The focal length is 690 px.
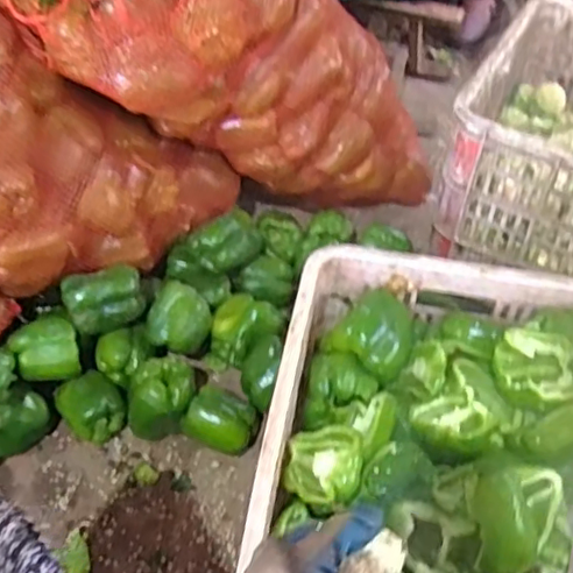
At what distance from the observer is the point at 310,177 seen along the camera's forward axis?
1.112 m

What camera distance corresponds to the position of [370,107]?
42.68 inches

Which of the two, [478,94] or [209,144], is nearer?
[478,94]

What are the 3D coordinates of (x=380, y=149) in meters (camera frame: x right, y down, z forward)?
(0.153, -0.223, 1.134)

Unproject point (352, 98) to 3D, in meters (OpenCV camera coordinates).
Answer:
(0.100, -0.286, 1.059)

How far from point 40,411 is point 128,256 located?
0.789ft

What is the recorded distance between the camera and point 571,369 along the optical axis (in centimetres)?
75.0

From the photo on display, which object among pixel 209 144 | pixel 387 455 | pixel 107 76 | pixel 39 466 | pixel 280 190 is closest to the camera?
pixel 387 455

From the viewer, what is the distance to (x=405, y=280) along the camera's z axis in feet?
2.599

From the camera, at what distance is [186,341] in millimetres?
952

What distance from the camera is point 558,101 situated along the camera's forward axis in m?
1.015

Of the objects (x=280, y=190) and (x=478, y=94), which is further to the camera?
(x=280, y=190)

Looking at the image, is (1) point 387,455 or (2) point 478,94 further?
(2) point 478,94

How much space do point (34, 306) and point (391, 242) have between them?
0.547 m

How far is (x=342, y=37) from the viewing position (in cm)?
102.7

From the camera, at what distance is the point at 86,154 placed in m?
0.876

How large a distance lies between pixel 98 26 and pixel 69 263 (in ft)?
1.029

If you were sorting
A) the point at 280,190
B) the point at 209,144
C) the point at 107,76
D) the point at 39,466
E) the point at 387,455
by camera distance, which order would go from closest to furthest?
1. the point at 387,455
2. the point at 107,76
3. the point at 39,466
4. the point at 209,144
5. the point at 280,190

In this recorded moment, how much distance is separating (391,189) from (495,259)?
1.046 feet

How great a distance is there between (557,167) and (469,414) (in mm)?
295

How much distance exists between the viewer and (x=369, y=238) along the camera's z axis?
109.2cm

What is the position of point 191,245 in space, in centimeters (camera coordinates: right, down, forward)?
(-13.8, -6.0, 101.3)

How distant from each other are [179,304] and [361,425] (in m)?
0.334
